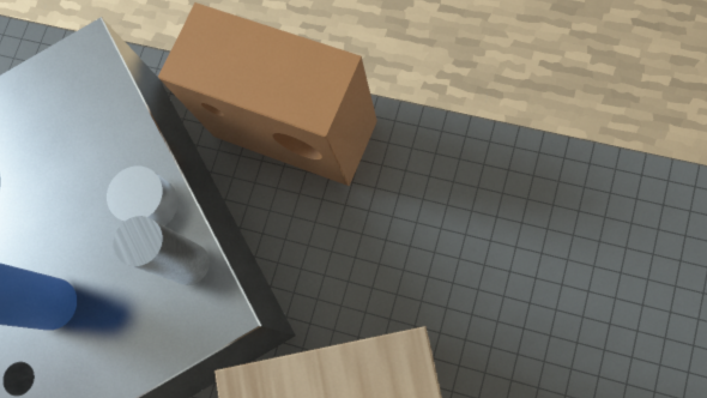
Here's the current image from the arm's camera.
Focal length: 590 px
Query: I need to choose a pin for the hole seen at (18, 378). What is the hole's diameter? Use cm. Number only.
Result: 1.2
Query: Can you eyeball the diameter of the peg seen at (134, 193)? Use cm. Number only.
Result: 2.1
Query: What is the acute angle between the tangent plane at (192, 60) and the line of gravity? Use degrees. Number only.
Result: 90
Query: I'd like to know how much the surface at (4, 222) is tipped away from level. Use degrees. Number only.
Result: 0
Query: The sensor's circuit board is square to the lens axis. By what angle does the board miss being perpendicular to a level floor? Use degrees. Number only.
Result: 71
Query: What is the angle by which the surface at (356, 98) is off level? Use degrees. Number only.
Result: 90
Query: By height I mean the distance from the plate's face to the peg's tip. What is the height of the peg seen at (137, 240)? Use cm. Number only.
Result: 3.8
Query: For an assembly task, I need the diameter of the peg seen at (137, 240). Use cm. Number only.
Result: 1.6
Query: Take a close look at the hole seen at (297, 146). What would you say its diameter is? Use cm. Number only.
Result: 2.2
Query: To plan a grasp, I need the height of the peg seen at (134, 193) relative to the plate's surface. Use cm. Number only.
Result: 1.3
